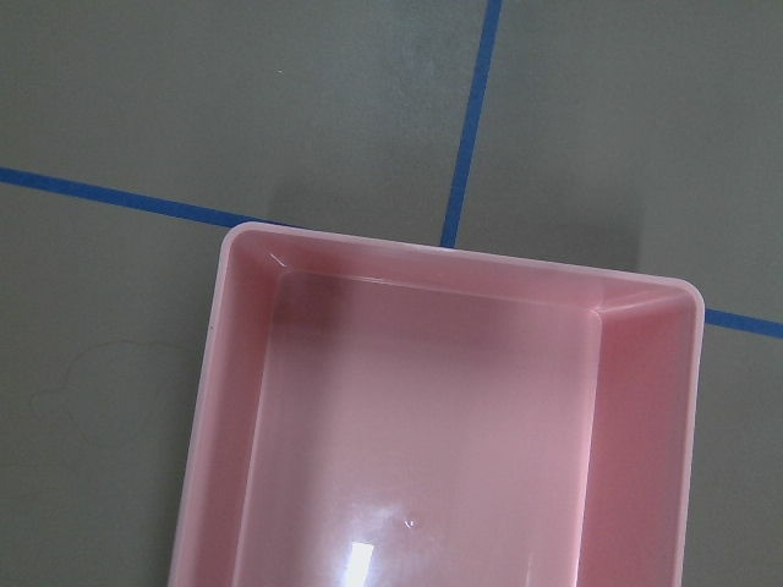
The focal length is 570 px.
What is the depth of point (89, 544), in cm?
36.7
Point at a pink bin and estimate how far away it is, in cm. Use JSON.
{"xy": [428, 416], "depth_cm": 37.4}
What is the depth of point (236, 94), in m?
0.392
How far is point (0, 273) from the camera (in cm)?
37.9
